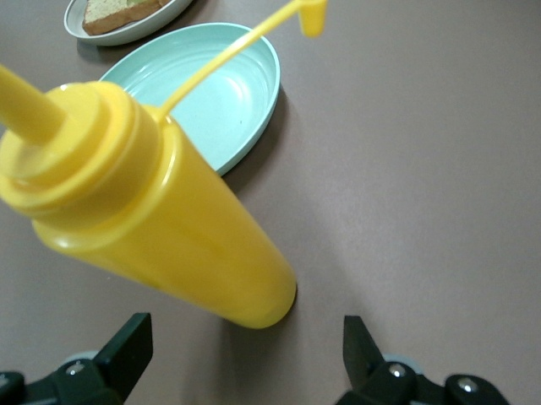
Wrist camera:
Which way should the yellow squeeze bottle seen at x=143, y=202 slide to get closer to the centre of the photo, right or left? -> Right.
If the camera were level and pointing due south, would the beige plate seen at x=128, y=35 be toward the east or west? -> East.
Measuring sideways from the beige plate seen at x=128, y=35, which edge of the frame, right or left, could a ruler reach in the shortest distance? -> Left.
